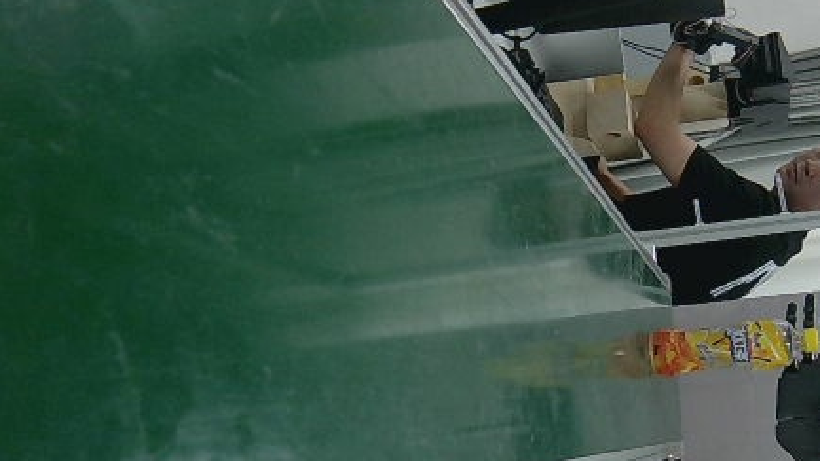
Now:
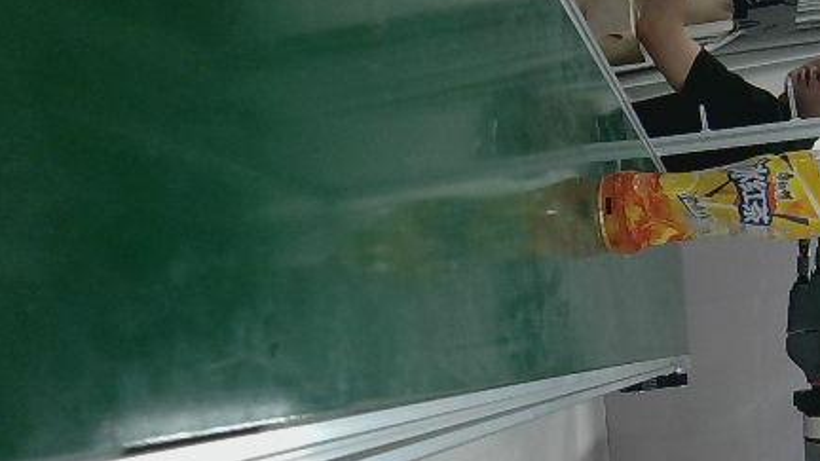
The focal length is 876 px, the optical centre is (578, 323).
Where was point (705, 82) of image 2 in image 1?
[700, 176]
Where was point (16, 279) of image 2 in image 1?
[48, 405]
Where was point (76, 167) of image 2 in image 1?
[97, 318]
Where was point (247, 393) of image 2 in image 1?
out of view
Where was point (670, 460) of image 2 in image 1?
out of view
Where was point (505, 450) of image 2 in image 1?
out of view
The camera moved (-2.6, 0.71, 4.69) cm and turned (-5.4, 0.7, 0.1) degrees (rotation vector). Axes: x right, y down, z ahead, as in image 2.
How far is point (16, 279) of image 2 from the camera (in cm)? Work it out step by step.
Match in image 1: (48, 405)
Lens distortion: small
Corrected for the turn = (48, 405) rotated by (5.4, -0.7, -0.1) degrees = (36, 323)
Disparity in y = 323 - 279 = 44 px
Pixels from centre = 323 - 323 = 0 px
Depth = (focal length * move down - pixels from centre * move ahead) / disparity = (876 * 0.71 - 0 * 4.69) / 44 = (621.96 - 0) / 44 = 621.96 / 44 = 14.1 cm
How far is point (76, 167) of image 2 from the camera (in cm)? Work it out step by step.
Match in image 1: (97, 318)
Lens distortion: small
Corrected for the turn = (97, 318) rotated by (5.4, -0.7, -0.1) degrees = (80, 236)
Disparity in y = 236 - 167 = 69 px
Pixels from centre = 236 - 323 = -87 px
Depth = (focal length * move down - pixels from centre * move ahead) / disparity = (876 * 0.71 - (-87) * 4.69) / 69 = (621.96 - (-408.03)) / 69 = 1029.99 / 69 = 14.9 cm
